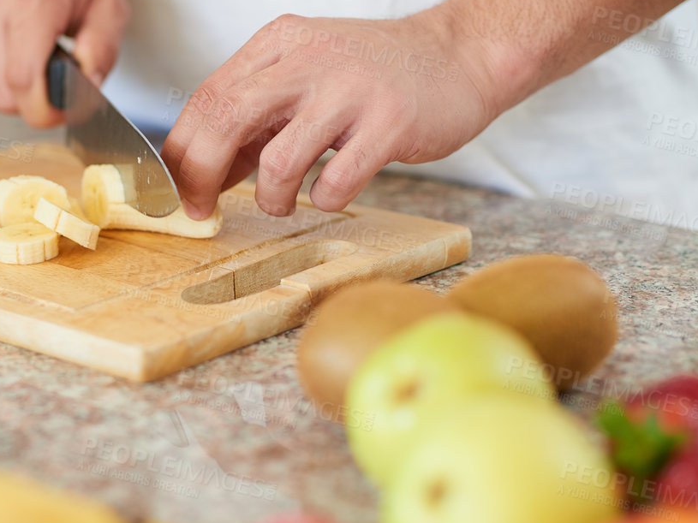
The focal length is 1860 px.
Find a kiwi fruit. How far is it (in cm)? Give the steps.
Position in the image: (548, 310)
Edges: (475, 271), (613, 345)
Span in the image = √((613 − 475)² + (345 − 271)²) = 157 px
Physical span ≈ 6.1 cm
Distance from the camera = focal length × physical span ÷ span in the image = 1860 × 6.1 ÷ 157 = 72.3 cm
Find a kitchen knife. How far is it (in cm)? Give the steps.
Position in the image: (108, 134)
Edges: (49, 57), (169, 211)
Span in the image = √((169 − 49)² + (211 − 57)²) = 195 px
Physical span ≈ 10.1 cm
Distance from the camera = focal length × physical span ÷ span in the image = 1860 × 10.1 ÷ 195 = 96.3 cm
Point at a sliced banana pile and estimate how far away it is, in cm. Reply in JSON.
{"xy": [23, 221], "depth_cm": 92.3}
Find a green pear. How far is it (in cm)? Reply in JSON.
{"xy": [498, 496], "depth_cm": 57.0}
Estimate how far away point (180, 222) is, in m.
0.923
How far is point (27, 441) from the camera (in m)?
0.724
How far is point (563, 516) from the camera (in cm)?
57.2
